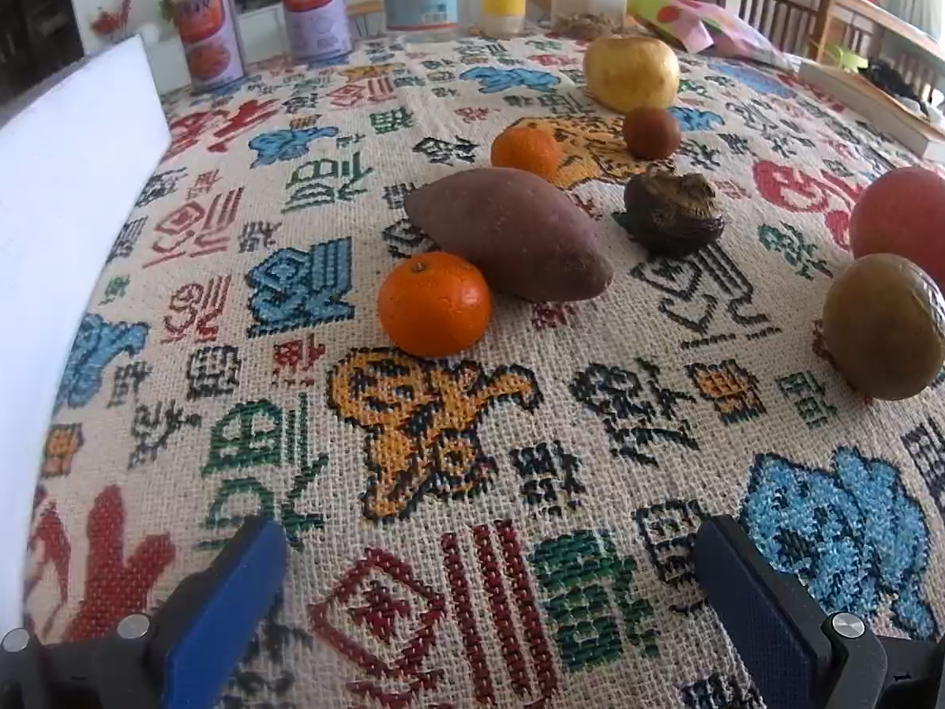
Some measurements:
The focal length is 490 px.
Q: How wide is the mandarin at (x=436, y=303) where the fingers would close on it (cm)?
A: About 3.3 cm across.
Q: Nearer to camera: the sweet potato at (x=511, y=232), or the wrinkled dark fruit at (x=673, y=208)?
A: The sweet potato, I think.
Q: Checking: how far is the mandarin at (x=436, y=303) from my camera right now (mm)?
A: About 134 mm from the camera.
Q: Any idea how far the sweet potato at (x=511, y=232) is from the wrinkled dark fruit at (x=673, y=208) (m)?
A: Around 0.071 m.
